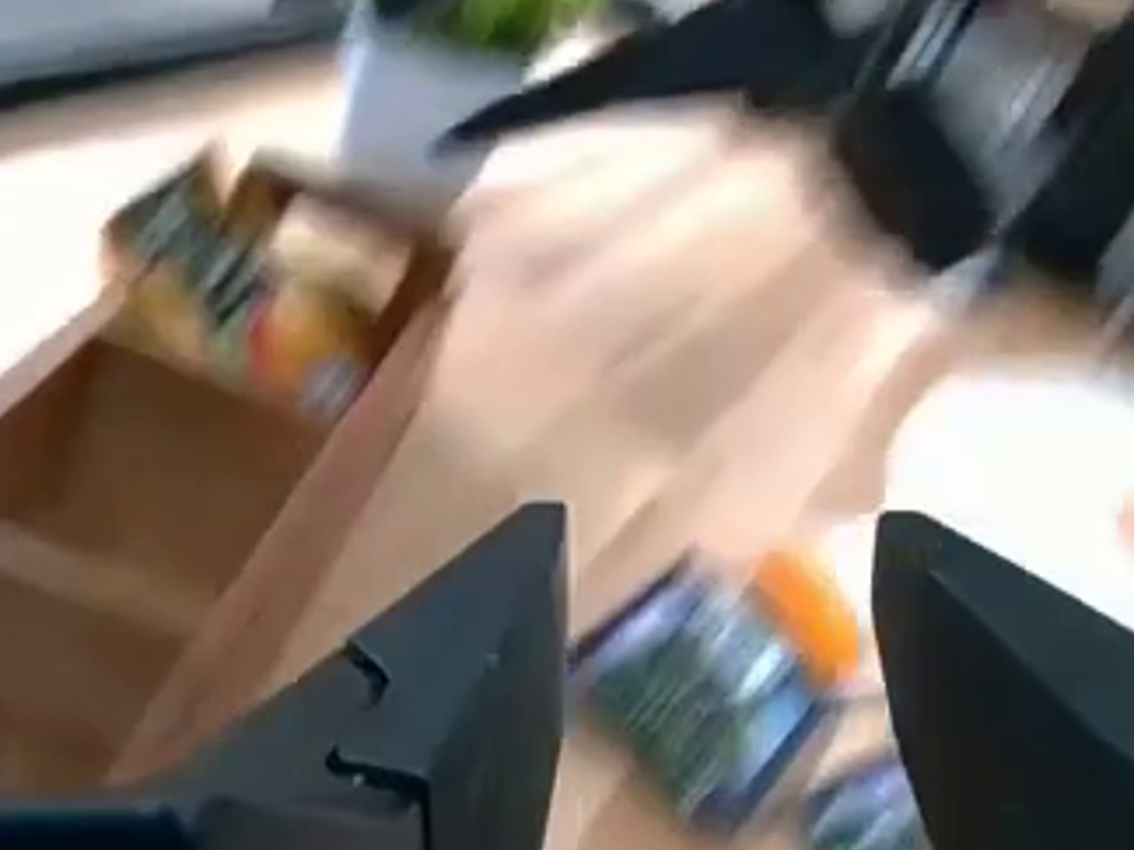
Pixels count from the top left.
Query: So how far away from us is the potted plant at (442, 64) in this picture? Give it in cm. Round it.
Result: 43
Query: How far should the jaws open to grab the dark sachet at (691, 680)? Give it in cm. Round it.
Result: 7
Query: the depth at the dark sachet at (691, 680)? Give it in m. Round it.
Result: 0.33
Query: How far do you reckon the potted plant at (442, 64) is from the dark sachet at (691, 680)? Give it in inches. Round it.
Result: 10
